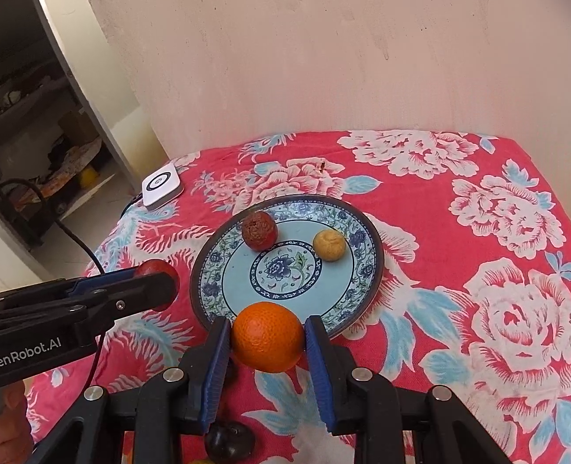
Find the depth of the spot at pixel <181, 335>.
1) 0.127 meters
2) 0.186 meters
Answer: 2
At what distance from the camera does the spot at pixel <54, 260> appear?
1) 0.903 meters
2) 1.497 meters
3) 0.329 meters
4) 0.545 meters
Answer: 2
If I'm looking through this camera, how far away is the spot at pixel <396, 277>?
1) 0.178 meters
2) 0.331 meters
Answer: 1
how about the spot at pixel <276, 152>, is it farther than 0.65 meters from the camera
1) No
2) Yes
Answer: 1
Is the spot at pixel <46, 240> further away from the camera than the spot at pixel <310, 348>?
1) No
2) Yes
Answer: 2
